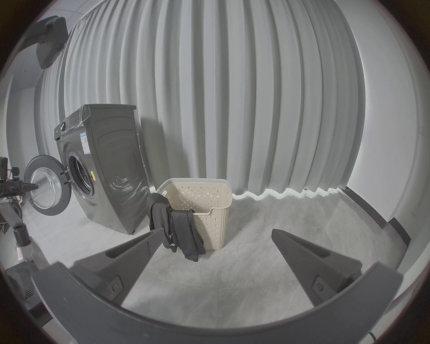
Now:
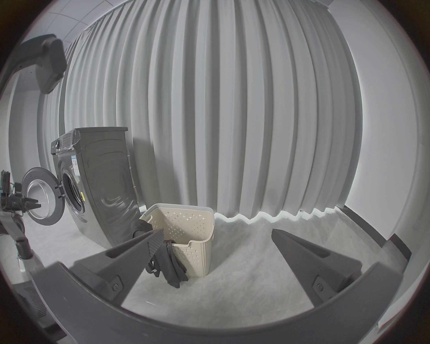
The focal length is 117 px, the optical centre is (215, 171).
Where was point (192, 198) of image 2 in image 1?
[202, 176]
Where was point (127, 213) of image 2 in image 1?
[136, 195]
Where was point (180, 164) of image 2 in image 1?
[191, 141]
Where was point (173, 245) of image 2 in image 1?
[194, 214]
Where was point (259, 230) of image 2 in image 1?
[268, 206]
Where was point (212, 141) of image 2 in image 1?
[223, 117]
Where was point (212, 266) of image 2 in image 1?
[227, 239]
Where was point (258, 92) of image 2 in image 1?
[267, 71]
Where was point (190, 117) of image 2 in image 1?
[199, 94]
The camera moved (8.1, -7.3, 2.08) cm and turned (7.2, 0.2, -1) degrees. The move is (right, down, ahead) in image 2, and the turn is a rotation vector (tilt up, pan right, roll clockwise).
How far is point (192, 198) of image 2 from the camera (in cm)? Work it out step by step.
Same point in image 1: (202, 176)
Lens distortion: small
Without the rotation = (202, 176) rotated by (-7.2, -0.2, 1) degrees = (201, 191)
Shift in x = 201 - 192 = 9 px, too small to triangulate
Estimated depth: about 102.0 cm
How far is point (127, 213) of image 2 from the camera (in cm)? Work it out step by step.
Same point in image 1: (136, 195)
Lens distortion: too large to triangulate
Estimated depth: about 71.6 cm
